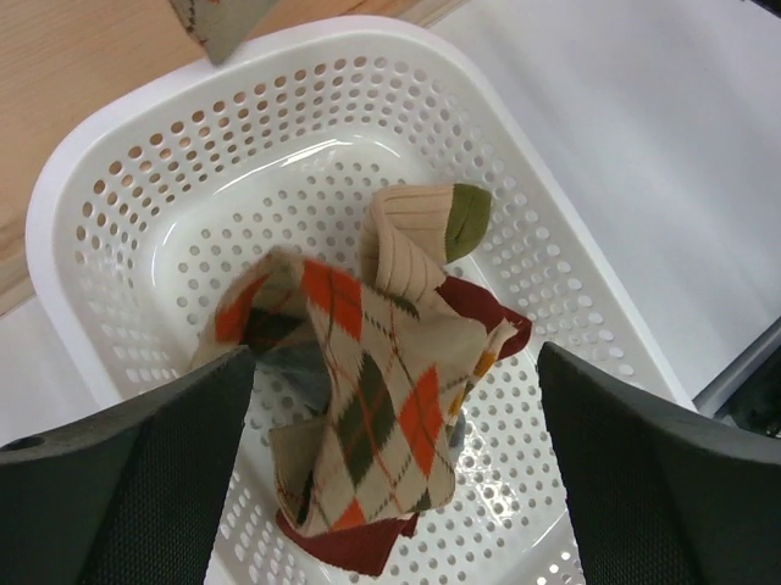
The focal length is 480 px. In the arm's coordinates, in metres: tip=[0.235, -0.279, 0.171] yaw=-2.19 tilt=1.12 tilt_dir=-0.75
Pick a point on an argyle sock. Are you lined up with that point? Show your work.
Argyle sock: at (366, 414)
Going straight down, the gripper lands at: (352, 370)
Gap right in the picture ≈ 0.008 m
Gap up in the picture ≈ -0.020 m
Picture right, in the arm's axes = (cos(yaw), sin(yaw)) = (cos(-2.19), sin(-2.19)) = (-0.580, -0.814)
Picture up, in the arm's axes = (-sin(yaw), cos(yaw)) = (0.814, -0.580)
Move = gap right * picture right + gap up * picture up = 0.008 * (-0.580, -0.814) + (-0.020) * (0.814, -0.580) = (-0.021, 0.005) m
New position = tip + move = (0.235, -0.279) + (-0.021, 0.005) = (0.214, -0.274) m
Length of the move = sqrt((-0.021)^2 + 0.005^2) = 0.022 m
Lined up (within 0.02 m)? 0.022 >= 0.02, so no
